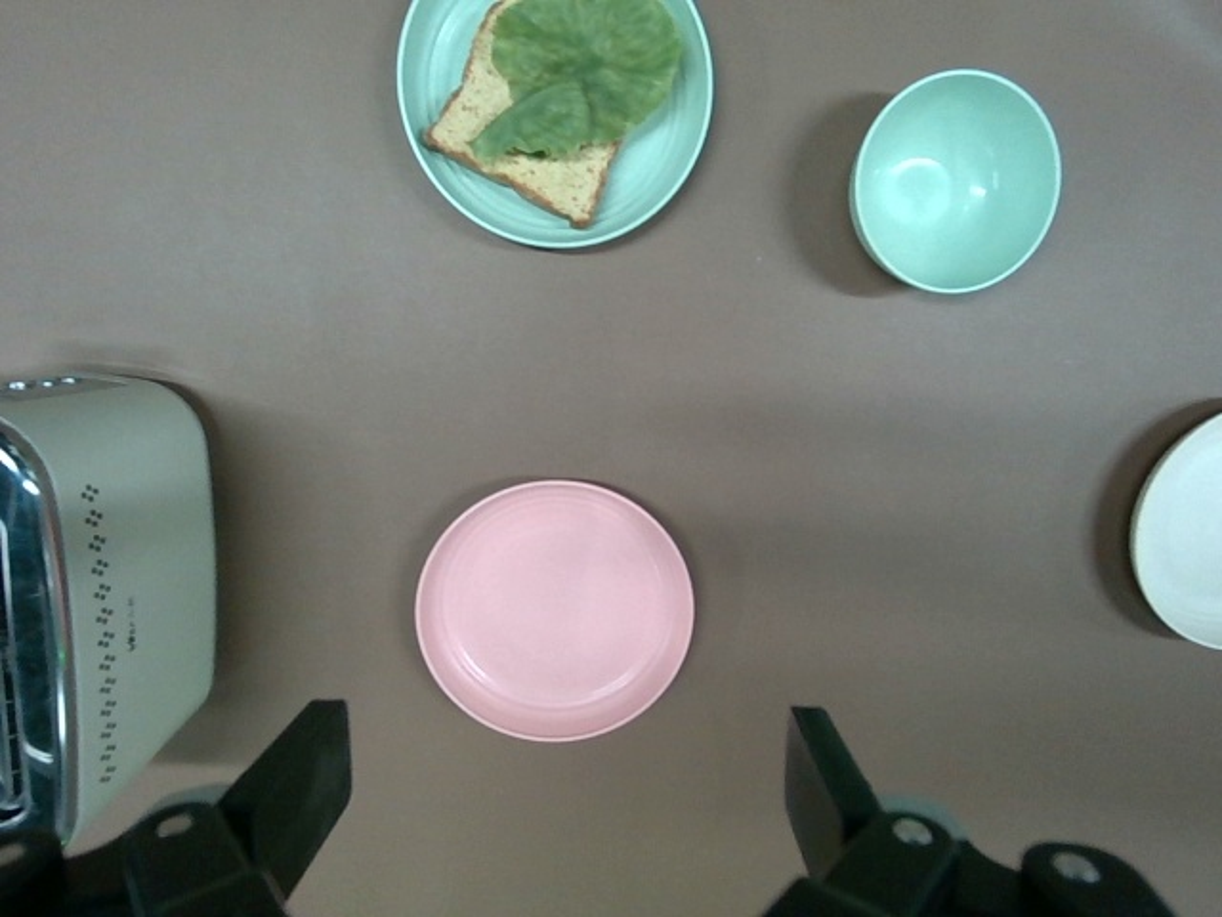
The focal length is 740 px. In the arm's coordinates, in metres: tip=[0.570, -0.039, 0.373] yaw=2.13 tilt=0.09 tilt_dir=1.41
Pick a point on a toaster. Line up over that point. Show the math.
Toaster: at (107, 535)
Where the gripper would land: (565, 476)
Offset right in the picture ≈ -0.242 m
Offset up in the picture ≈ -0.002 m
Picture right, in the arm's axes = (cos(yaw), sin(yaw)) = (cos(2.13), sin(2.13)) = (-0.531, 0.848)
Picture up, in the arm's axes = (-sin(yaw), cos(yaw)) = (-0.848, -0.531)
Move = offset right × picture right + offset up × picture up = -0.242 × (-0.531, 0.848) + (-0.002) × (-0.848, -0.531) = (0.130, -0.204) m
Goal = tip + move = (0.570, -0.039) + (0.130, -0.204) = (0.700, -0.243) m
Length of the move = √(0.130² + (-0.204)²) = 0.242 m
Already lined up (within 0.02 m)? 0.242 ≥ 0.02, so no
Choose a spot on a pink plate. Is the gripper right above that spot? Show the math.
Pink plate: at (554, 597)
Where the gripper would land: (565, 476)
Offset right in the picture ≈ -0.012 m
Offset up in the picture ≈ -0.092 m
Picture right, in the arm's axes = (cos(yaw), sin(yaw)) = (cos(2.13), sin(2.13)) = (-0.531, 0.848)
Picture up, in the arm's axes = (-sin(yaw), cos(yaw)) = (-0.848, -0.531)
Move = offset right × picture right + offset up × picture up = -0.012 × (-0.531, 0.848) + (-0.092) × (-0.848, -0.531) = (0.084, 0.039) m
Goal = tip + move = (0.570, -0.039) + (0.084, 0.039) = (0.654, 0.000) m
Length of the move = √(0.084² + 0.039²) = 0.093 m
Lined up (within 0.02 m)? 0.093 ≥ 0.02, so no
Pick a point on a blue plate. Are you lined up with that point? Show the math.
Blue plate: at (659, 153)
Where the gripper would land: (565, 476)
Offset right in the picture ≈ 0.068 m
Offset up in the picture ≈ 0.217 m
Picture right, in the arm's axes = (cos(yaw), sin(yaw)) = (cos(2.13), sin(2.13)) = (-0.531, 0.848)
Picture up, in the arm's axes = (-sin(yaw), cos(yaw)) = (-0.848, -0.531)
Move = offset right × picture right + offset up × picture up = 0.068 × (-0.531, 0.848) + 0.217 × (-0.848, -0.531) = (-0.220, -0.058) m
Goal = tip + move = (0.570, -0.039) + (-0.220, -0.058) = (0.350, -0.097) m
Length of the move = √((-0.220)² + (-0.058)²) = 0.228 m
Lined up (within 0.02 m)? 0.228 ≥ 0.02, so no
